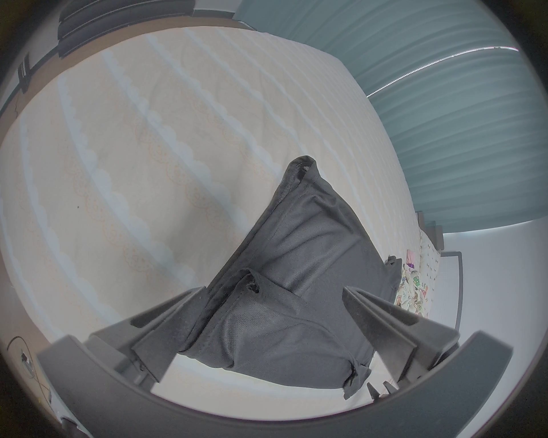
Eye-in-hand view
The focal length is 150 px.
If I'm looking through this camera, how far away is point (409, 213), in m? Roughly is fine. about 0.74 m
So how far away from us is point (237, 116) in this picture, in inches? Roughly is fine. about 7 in
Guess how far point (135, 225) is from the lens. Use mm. about 98 mm
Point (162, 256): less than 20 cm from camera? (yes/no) yes
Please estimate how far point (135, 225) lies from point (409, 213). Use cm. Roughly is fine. about 119 cm
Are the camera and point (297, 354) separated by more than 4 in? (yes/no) yes
